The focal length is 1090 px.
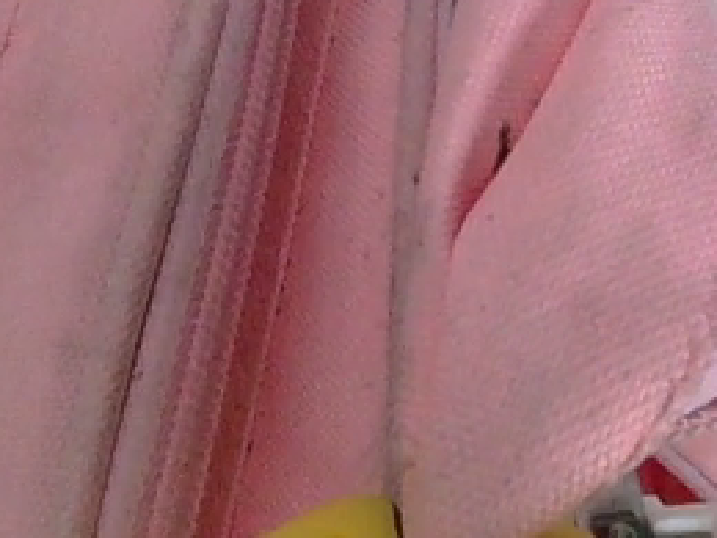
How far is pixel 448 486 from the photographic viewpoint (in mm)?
78

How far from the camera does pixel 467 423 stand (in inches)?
3.11

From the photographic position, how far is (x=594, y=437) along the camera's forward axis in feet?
0.241

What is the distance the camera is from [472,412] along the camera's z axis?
3.11 inches
